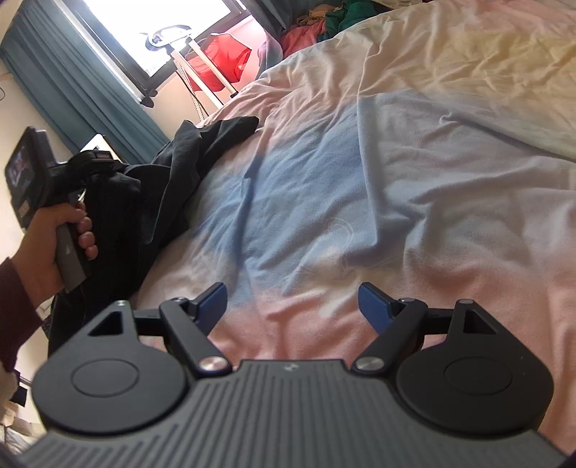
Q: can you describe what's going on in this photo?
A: a black two-fingered gripper is pointed across a bed covered in a rumpled pastel sheet, with some black fabric draped at the left edge. a hand on the left is holding another dark device. at the back there are some red and green items near a bright window with blue-grey curtains.
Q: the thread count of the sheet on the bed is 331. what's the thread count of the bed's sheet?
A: it's 331
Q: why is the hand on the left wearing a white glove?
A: it isn't wearing a glove; the hand is bare, with a dark maroon sleeve on the arm.
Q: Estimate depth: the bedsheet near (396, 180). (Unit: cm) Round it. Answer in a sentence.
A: Its depth is about 21 centimetres.
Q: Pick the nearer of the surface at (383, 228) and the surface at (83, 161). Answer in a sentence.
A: The surface at (383, 228) is nearer the lens.
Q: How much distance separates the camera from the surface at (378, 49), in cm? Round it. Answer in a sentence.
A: It's 42 centimetres away.
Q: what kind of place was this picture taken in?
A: it looks like a bedroom, with the camera looking across a bed.
